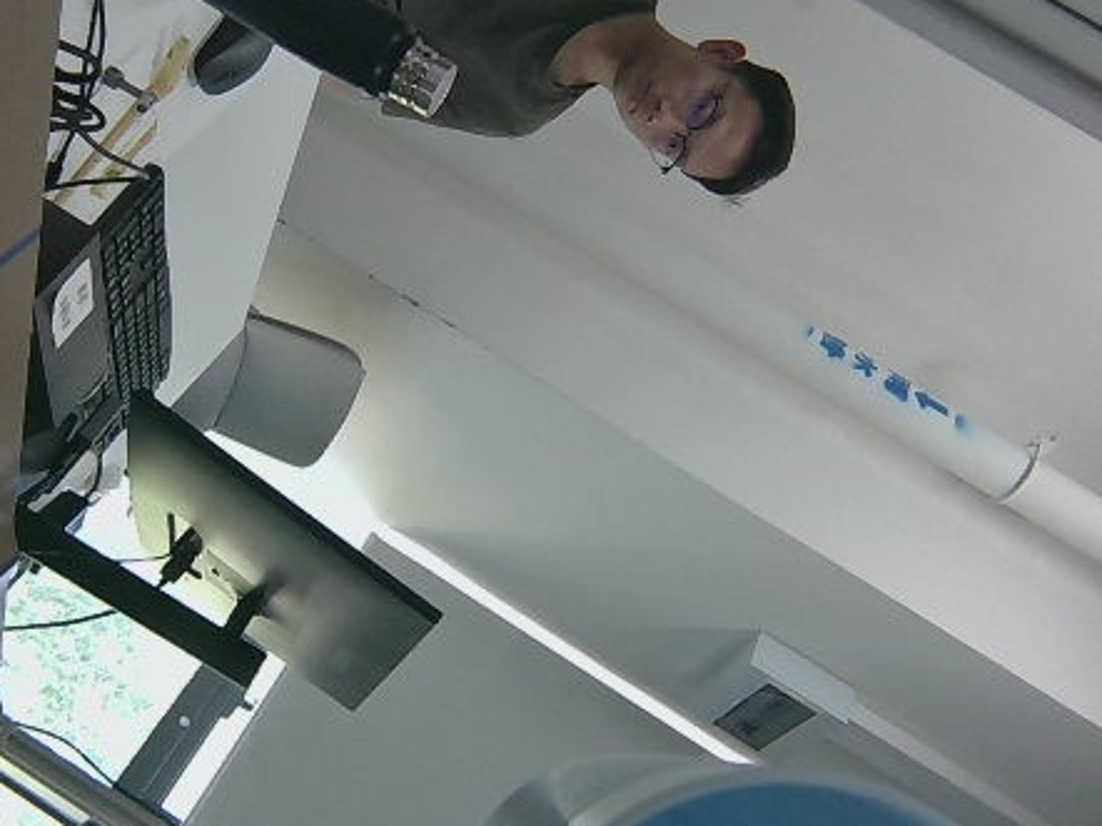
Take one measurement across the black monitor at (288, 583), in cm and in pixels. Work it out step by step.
Physical span ≈ 31.4 cm
Opposite edges: (129, 463), (396, 664)
Span in pixels = sqrt((396 - 129)^2 + (664 - 463)^2) = 334 px
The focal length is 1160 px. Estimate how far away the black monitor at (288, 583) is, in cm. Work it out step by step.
Depth = focal length * physical span / span in pixels = 1160 * 31.4 / 334 = 109.1 cm
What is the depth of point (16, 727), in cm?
129.4
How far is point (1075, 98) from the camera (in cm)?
37.5
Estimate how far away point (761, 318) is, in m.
2.430
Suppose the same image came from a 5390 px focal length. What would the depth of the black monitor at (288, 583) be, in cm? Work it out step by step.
Depth = focal length * physical span / span in pixels = 5390 * 31.4 / 334 = 506.7 cm
